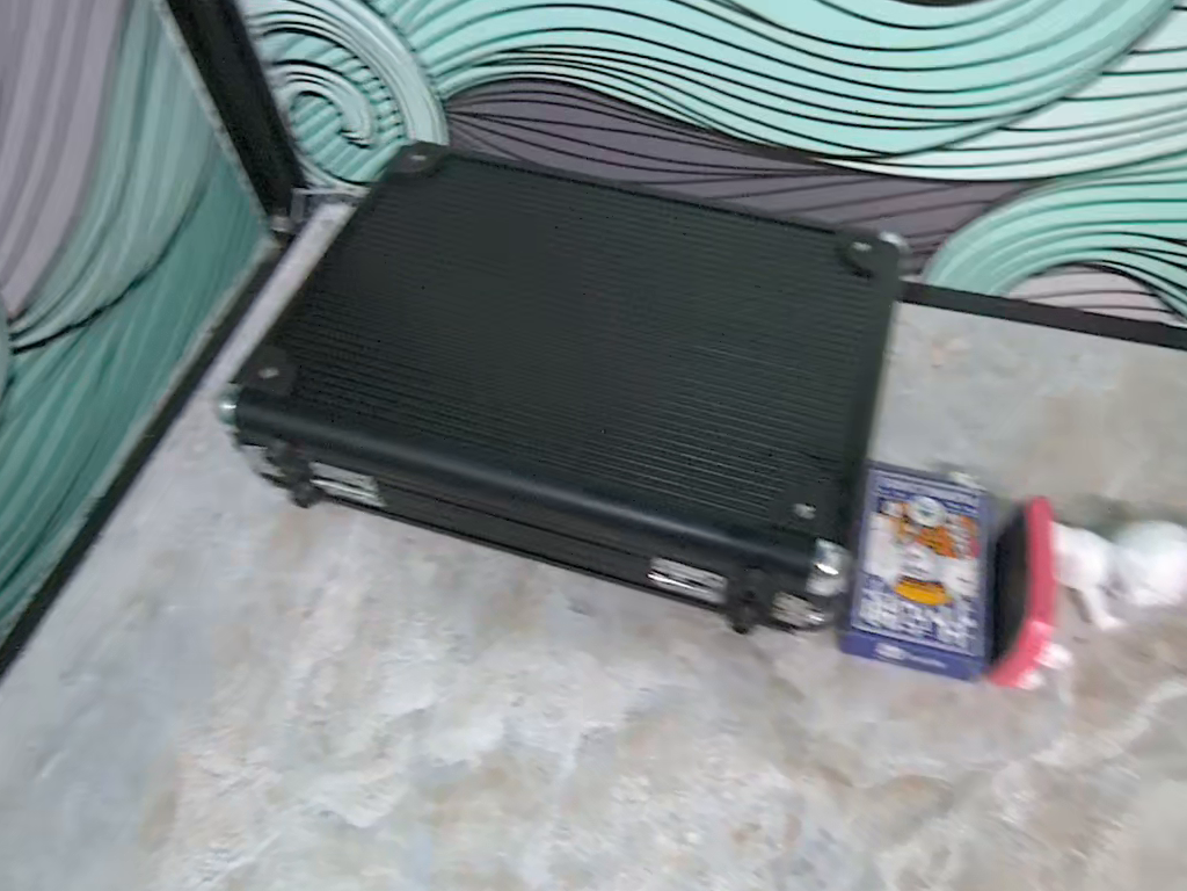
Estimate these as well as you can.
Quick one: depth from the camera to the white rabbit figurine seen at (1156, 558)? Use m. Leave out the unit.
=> 0.340
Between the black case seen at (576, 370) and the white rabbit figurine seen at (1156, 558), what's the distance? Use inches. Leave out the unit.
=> 10.6
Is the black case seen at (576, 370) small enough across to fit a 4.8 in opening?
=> Nope.
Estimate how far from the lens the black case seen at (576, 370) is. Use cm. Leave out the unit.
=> 36.7
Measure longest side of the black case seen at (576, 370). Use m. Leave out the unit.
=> 0.291
